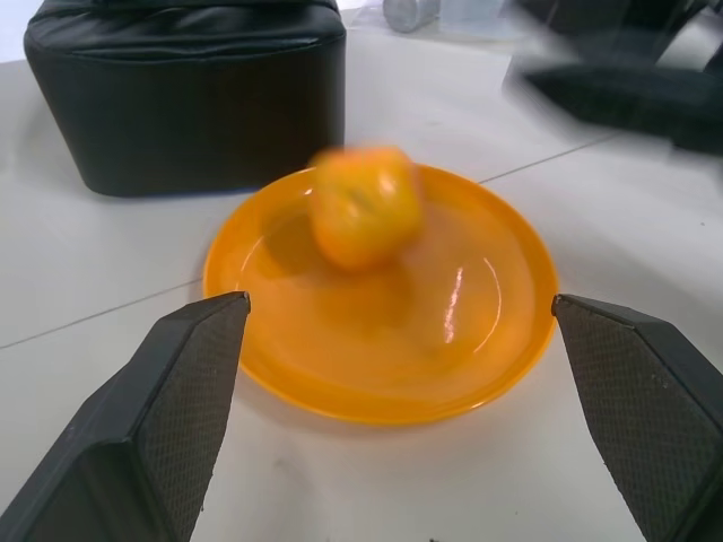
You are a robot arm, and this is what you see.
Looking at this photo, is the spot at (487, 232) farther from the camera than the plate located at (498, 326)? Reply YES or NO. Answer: YES
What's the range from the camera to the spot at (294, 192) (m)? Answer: Roughly 0.30 m.
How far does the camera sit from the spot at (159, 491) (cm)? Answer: Approximately 6 cm.
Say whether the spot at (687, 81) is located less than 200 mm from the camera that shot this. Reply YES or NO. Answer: YES
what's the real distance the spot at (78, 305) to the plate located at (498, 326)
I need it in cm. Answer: Looks like 24 cm.
